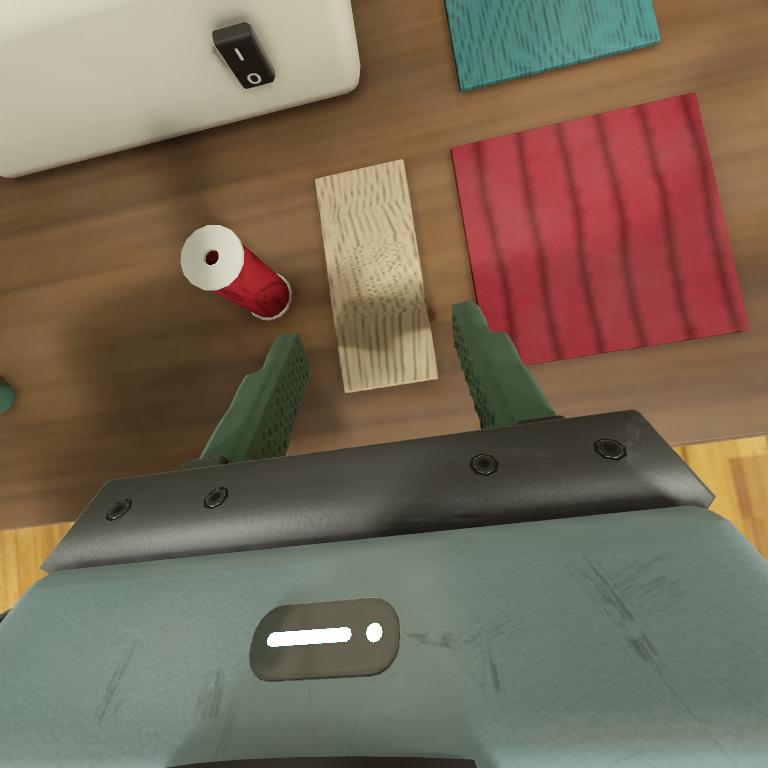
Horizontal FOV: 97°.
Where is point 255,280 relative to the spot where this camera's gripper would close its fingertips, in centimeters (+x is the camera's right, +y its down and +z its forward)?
(-5.4, -2.6, 0.0)

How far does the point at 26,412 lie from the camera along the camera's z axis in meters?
0.20

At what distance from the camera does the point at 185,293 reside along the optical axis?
19.5 centimetres

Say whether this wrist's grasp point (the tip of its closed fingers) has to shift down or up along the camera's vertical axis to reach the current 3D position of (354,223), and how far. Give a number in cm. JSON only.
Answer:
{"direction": "up", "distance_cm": 6.6}

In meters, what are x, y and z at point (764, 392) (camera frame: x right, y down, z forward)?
(0.177, 0.004, 0.158)

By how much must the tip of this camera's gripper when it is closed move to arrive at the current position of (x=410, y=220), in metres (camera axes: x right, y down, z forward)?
(0.017, -0.066, 0.028)

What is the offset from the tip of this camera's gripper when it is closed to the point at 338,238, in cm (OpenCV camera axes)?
(-2.2, -5.8, 3.2)

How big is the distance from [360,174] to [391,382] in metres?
0.11

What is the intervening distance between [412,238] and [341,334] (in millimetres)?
63

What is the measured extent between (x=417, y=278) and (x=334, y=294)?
0.147 feet

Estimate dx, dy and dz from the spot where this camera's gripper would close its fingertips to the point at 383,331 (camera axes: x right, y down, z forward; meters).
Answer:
(0.003, -0.007, 0.026)

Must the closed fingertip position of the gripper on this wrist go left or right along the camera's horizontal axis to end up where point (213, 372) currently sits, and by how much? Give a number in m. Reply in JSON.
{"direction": "left", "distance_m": 0.093}

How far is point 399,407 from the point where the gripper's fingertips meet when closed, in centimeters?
4.3

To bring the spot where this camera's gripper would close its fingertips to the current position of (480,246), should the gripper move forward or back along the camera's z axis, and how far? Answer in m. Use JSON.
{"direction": "forward", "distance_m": 0.023}

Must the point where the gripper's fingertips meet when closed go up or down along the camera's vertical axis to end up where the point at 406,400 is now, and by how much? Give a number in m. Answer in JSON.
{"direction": "down", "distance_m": 0.029}

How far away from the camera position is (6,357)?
207mm

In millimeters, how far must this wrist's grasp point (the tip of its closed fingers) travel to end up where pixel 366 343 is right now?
28

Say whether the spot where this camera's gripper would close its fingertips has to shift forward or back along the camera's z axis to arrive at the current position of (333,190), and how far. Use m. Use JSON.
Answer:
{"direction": "forward", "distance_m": 0.034}

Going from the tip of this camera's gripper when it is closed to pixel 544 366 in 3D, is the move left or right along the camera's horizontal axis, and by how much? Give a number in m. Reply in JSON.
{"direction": "right", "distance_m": 0.083}

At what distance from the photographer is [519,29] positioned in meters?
0.18
